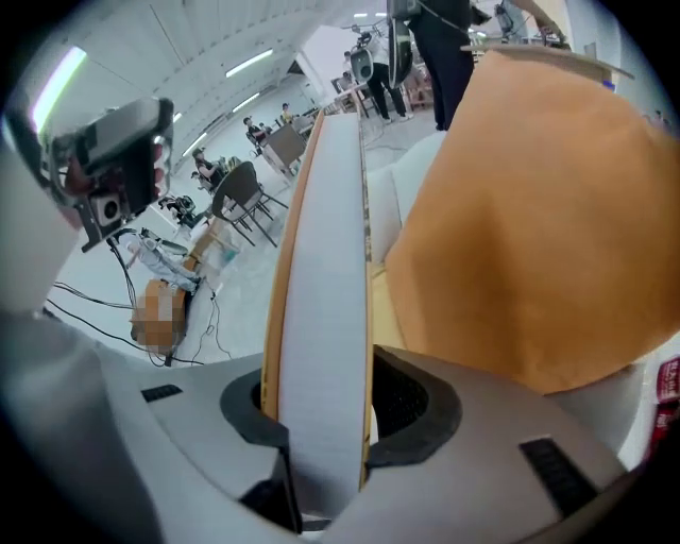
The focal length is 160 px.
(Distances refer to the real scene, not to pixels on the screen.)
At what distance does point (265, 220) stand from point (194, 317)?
153.1 cm

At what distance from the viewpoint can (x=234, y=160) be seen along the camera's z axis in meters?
1.476

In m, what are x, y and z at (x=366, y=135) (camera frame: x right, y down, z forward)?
(0.383, -2.009, 2.038)

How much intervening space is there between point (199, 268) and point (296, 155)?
275.8 cm

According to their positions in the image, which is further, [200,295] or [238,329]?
[200,295]

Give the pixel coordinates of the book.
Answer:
(325,286)

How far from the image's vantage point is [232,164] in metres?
1.515

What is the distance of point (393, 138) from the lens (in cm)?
155.9

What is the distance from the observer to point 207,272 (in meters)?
2.111

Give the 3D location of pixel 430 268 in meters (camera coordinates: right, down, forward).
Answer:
(0.143, 0.001, 0.237)

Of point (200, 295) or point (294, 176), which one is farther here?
point (294, 176)

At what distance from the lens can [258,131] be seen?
3.100m

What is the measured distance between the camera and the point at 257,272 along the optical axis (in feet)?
4.304

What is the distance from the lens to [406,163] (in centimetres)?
36.6

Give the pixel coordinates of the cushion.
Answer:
(530, 233)

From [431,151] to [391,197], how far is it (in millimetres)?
161

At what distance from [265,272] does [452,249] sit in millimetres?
1313

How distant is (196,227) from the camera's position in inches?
54.98

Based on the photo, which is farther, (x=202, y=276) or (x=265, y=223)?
(x=202, y=276)
